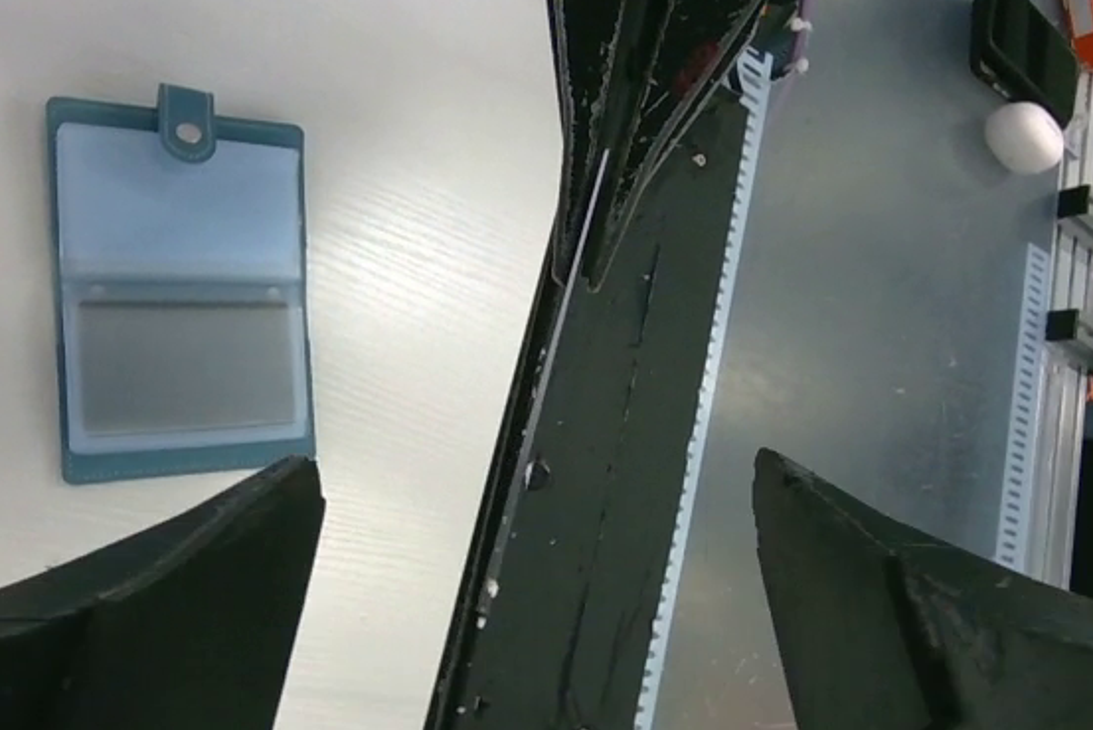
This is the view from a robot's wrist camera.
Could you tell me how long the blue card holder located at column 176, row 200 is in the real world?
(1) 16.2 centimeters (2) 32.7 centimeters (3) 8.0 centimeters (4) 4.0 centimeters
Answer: 1
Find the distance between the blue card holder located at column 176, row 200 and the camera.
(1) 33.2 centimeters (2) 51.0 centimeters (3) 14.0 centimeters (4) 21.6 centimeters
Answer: 1
